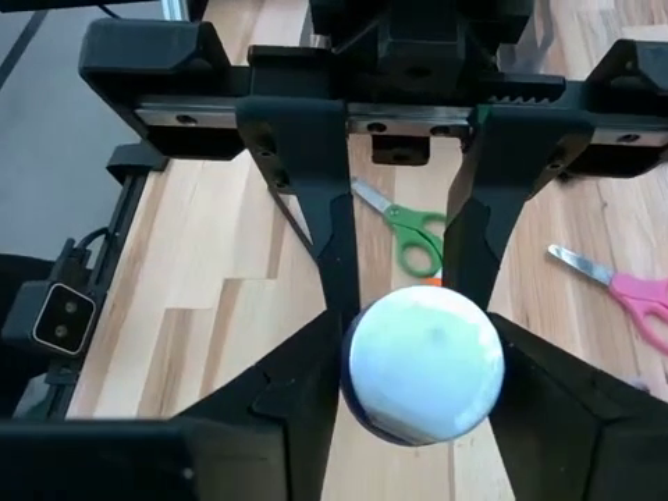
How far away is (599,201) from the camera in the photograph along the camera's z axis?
1.125 ft

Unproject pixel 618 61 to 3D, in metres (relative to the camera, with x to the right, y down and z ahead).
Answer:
(0.076, -0.051, 0.115)

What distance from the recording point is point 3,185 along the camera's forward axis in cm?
164.6

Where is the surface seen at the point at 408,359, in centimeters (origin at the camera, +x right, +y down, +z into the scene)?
(1.3, 1.9, 7.6)

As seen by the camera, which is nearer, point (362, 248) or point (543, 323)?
point (543, 323)

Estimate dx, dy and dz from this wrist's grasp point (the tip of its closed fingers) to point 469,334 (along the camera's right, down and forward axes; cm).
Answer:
(0.5, -0.5, -3.1)

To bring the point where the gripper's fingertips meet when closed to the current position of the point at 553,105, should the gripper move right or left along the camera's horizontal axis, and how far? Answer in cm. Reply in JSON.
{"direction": "right", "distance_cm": 4.7}

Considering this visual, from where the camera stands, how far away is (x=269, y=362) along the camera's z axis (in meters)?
0.078

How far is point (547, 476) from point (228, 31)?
1.839 feet

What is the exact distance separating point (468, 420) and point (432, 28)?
97 mm

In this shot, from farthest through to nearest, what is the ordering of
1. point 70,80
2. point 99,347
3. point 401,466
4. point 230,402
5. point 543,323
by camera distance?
1. point 70,80
2. point 99,347
3. point 543,323
4. point 401,466
5. point 230,402

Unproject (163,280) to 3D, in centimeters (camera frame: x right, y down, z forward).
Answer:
(-13.8, 2.5, 38.0)

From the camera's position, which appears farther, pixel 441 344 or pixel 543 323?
pixel 543 323

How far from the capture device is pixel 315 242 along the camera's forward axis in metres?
0.123

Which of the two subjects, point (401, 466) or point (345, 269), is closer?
point (345, 269)

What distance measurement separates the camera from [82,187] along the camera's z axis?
62.00 inches

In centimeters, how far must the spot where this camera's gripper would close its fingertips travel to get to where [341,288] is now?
2.4

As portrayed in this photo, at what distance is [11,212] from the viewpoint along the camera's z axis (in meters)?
1.577

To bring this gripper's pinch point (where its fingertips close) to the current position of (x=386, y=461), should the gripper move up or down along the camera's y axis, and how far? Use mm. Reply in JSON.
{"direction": "down", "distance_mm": 116}

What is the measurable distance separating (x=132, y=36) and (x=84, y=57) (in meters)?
0.013

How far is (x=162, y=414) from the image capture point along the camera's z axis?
12.84 inches

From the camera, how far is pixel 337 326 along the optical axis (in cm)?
9.6

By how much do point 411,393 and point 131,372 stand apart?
32.2 cm

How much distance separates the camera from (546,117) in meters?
0.111

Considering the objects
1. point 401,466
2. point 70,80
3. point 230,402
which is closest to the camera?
point 230,402

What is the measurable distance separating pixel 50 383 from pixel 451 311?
36.7cm

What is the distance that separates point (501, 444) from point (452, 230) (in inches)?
2.58
